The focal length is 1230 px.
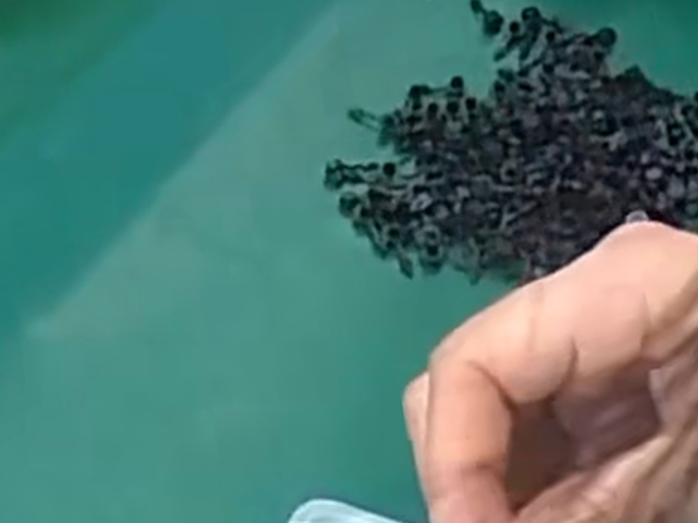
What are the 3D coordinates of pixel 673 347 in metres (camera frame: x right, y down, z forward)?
(0.058, 0.015, 0.229)

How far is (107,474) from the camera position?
316 millimetres

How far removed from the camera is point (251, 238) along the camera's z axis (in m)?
0.36

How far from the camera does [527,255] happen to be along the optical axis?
371mm

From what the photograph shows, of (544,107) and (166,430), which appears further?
(544,107)

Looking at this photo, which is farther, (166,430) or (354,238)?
(354,238)

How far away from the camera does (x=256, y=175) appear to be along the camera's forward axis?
37.8 cm

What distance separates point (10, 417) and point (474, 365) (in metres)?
0.14

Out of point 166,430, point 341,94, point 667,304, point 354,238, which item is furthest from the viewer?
point 341,94

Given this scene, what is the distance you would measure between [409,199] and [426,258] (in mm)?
20

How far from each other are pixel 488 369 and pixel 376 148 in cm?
16.8

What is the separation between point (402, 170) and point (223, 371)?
9.2 centimetres

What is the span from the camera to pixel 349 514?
0.765 feet

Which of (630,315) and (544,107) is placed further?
(544,107)

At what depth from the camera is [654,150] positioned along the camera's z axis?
1.306 feet

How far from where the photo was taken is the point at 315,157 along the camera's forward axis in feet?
1.27

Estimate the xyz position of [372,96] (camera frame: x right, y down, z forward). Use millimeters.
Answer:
(8, -55, 408)

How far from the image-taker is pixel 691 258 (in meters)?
0.23

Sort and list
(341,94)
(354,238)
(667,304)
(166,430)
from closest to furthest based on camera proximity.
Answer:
(667,304) < (166,430) < (354,238) < (341,94)

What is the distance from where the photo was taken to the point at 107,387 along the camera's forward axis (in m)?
0.33

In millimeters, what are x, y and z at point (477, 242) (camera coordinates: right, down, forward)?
(38, -6, 371)

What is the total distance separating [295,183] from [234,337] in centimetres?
6.1
